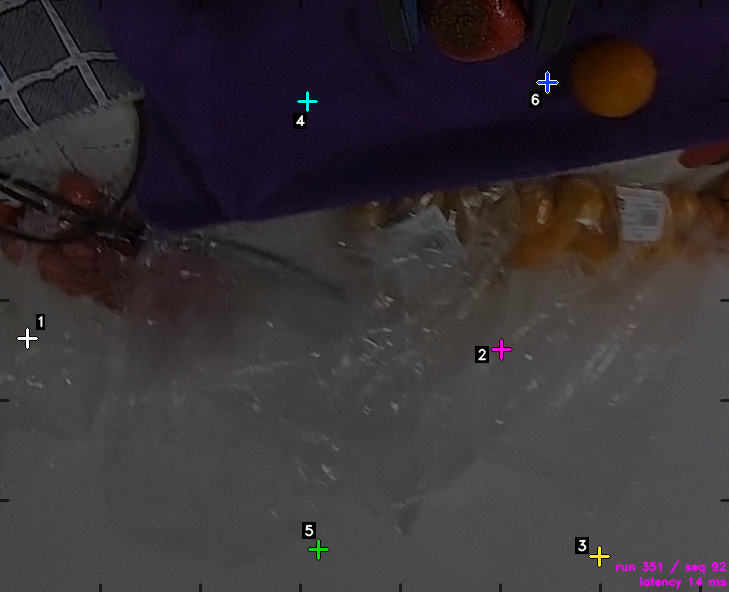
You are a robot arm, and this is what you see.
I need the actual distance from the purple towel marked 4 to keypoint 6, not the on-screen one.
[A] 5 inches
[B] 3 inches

A

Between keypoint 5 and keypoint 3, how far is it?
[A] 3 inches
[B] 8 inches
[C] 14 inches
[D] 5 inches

B

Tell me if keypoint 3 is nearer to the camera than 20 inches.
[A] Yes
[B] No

A

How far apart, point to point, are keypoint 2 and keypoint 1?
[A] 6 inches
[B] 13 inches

B

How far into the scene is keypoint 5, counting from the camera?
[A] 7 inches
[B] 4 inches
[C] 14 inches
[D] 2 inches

C

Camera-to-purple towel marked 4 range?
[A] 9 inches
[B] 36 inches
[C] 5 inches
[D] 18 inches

A

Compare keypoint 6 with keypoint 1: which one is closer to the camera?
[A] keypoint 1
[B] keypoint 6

B

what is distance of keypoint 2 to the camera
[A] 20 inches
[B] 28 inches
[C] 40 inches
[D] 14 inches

D

